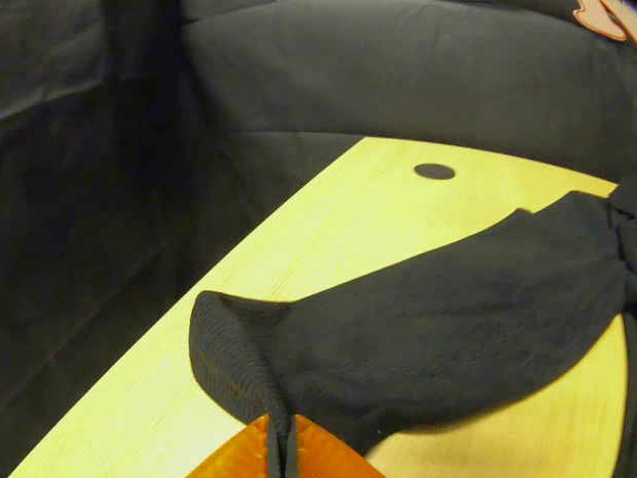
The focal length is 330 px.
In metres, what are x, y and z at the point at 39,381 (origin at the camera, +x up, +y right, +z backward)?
(-0.212, -0.391, -0.282)

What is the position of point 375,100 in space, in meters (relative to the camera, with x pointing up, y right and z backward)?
(0.270, 0.100, -0.502)

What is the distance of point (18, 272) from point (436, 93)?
2.173 feet

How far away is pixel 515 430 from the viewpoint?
0.110 m

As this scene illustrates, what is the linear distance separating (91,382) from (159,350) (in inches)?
14.26

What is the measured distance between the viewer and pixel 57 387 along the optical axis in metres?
0.309

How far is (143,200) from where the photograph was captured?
49.9cm

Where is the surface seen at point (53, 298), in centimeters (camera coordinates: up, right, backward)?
(-8.0, -36.2, -32.6)

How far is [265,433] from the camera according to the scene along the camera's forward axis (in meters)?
0.102

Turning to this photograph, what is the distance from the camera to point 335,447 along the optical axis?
9.3 cm

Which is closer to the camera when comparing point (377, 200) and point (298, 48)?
point (377, 200)

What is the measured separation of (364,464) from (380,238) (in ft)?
0.643

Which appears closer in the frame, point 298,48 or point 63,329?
point 63,329

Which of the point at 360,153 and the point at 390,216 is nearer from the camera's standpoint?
the point at 390,216

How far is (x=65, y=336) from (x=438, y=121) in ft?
2.243

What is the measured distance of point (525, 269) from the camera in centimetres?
20.4

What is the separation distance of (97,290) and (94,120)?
30.5cm

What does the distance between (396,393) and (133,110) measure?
58.7 centimetres

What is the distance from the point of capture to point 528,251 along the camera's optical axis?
22.0 centimetres

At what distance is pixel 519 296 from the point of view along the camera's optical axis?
0.603ft

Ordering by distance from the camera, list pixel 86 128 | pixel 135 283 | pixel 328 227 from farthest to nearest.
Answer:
pixel 135 283 > pixel 86 128 > pixel 328 227

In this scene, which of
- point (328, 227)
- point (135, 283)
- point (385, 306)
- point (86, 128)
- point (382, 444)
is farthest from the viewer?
point (135, 283)

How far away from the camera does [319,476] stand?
0.074m
